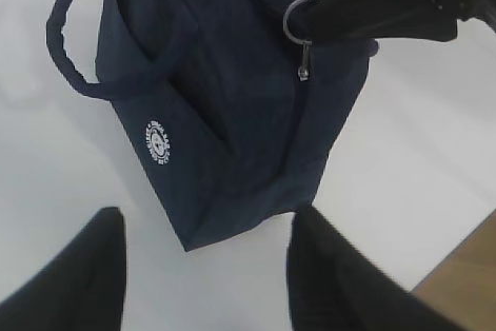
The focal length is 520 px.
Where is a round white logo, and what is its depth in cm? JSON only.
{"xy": [160, 143], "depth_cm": 38.7}
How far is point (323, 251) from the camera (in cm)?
9.4
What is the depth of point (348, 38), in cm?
29.1
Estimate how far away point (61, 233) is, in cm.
42.1
